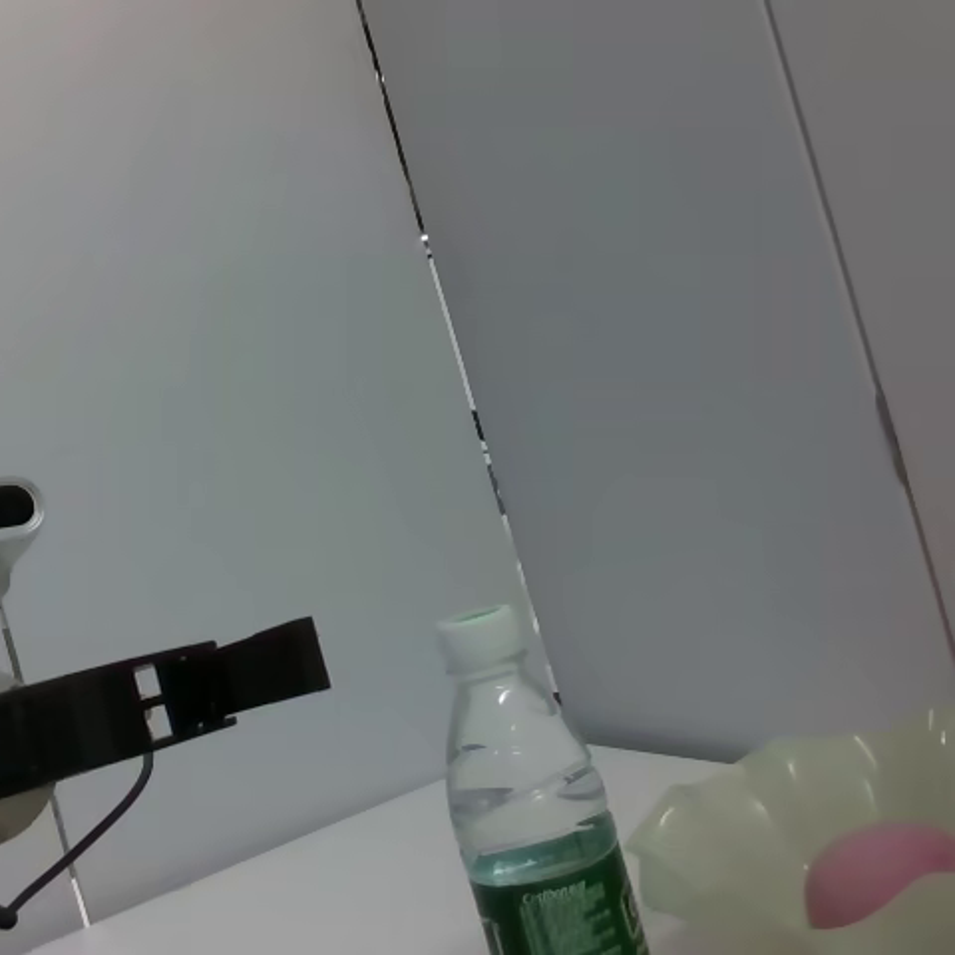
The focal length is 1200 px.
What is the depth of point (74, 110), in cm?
89.4
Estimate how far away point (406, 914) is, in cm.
68.3
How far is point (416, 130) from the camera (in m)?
0.956
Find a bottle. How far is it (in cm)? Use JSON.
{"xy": [538, 836], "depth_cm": 44.0}
